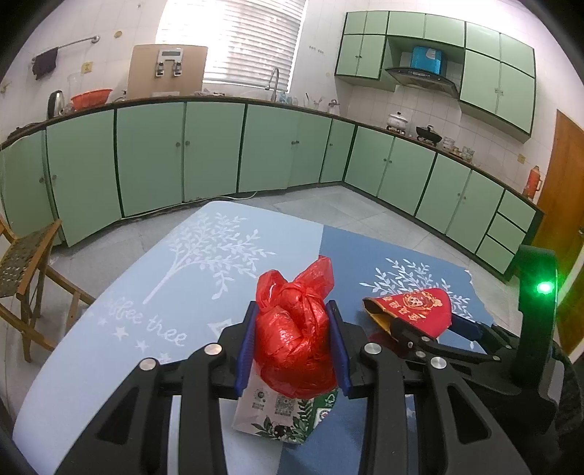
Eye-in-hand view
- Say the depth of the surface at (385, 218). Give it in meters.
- 1.870 meters
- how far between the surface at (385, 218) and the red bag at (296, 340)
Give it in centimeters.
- 198.7 centimeters
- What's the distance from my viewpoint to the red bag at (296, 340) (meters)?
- 0.095 meters
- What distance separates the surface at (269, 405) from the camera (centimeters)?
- 12.7 centimeters
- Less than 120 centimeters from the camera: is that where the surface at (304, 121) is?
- no
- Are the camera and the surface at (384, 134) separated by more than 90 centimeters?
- yes
